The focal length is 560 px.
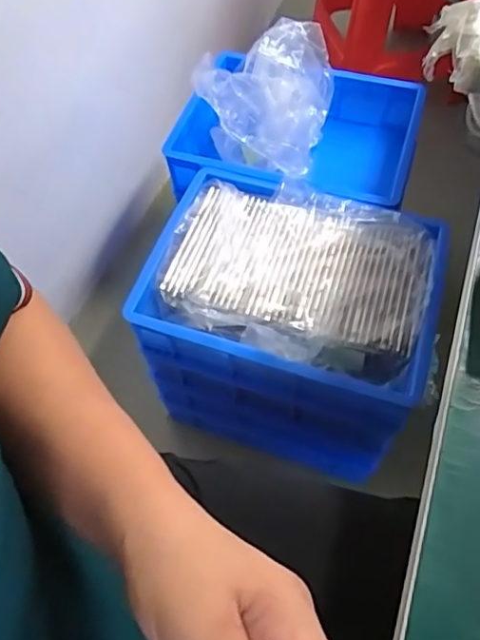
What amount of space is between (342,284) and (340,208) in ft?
0.456

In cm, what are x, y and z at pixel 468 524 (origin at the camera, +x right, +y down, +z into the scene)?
(12.7, 11.2, 32.7)

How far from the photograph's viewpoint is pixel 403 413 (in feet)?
2.381

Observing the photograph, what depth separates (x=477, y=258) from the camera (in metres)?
0.413

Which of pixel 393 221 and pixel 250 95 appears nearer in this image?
pixel 393 221

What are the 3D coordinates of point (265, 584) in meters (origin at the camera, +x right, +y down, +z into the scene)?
(0.011, 0.108, 0.247)

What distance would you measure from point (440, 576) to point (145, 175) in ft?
4.034

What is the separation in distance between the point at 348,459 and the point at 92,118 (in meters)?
0.909

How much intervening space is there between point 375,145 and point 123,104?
59.0cm

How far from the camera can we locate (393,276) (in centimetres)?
76.2

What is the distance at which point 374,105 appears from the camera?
3.492 ft

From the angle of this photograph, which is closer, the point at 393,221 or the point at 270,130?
the point at 393,221

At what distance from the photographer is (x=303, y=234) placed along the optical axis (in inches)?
33.92

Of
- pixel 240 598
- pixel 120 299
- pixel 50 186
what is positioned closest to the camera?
pixel 240 598

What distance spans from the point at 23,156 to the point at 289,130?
61.6cm

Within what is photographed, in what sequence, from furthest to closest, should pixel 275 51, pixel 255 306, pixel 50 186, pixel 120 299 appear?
pixel 120 299 → pixel 50 186 → pixel 275 51 → pixel 255 306

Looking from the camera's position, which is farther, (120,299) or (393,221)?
(120,299)

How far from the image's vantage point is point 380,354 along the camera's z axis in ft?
2.511

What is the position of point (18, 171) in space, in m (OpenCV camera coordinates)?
(-0.504, -0.340, 1.235)

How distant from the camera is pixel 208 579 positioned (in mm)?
246

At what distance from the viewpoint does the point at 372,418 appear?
775 millimetres

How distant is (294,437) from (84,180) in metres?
0.832

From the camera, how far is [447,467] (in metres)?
0.341
